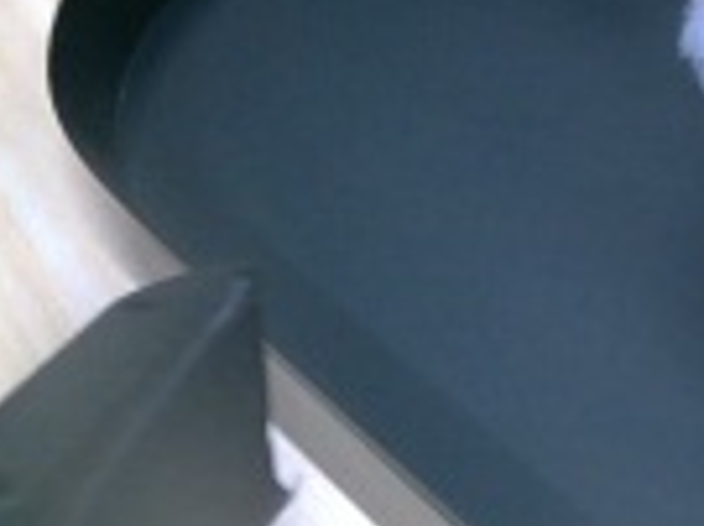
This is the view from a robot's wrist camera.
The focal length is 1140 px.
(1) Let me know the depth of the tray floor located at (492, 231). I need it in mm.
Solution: 240 millimetres
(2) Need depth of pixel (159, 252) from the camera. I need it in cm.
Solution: 26.6 centimetres
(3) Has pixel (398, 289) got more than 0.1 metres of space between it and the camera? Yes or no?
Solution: yes
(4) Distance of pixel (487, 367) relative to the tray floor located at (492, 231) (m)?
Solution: 0.033 metres
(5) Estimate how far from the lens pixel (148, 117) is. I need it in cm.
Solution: 29.2 centimetres
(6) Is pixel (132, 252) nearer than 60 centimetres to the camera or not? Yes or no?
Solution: yes
